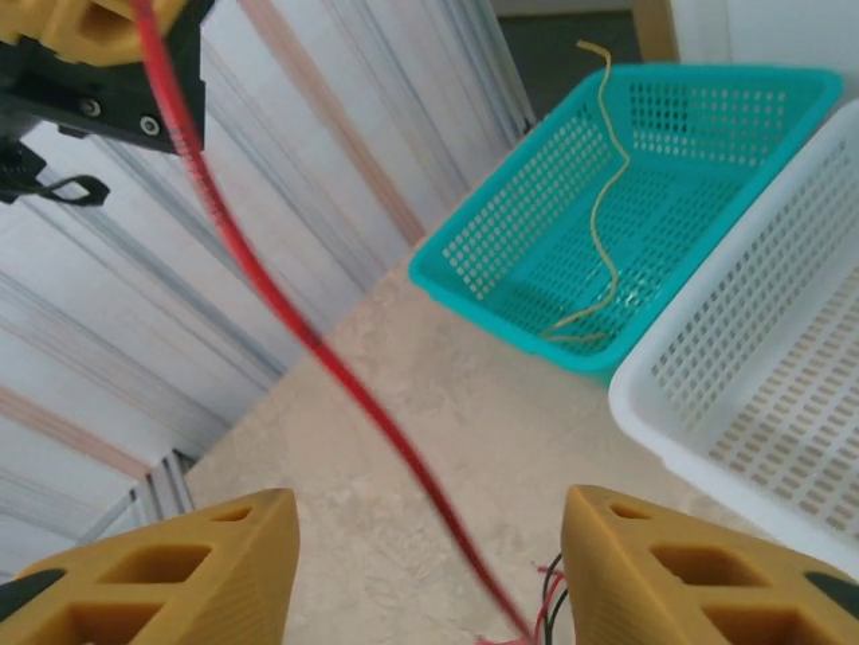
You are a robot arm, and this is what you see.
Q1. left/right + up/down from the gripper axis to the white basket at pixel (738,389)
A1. Move the gripper 242 mm to the right and 163 mm down.

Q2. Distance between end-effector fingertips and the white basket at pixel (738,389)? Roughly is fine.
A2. The gap is 404 mm.

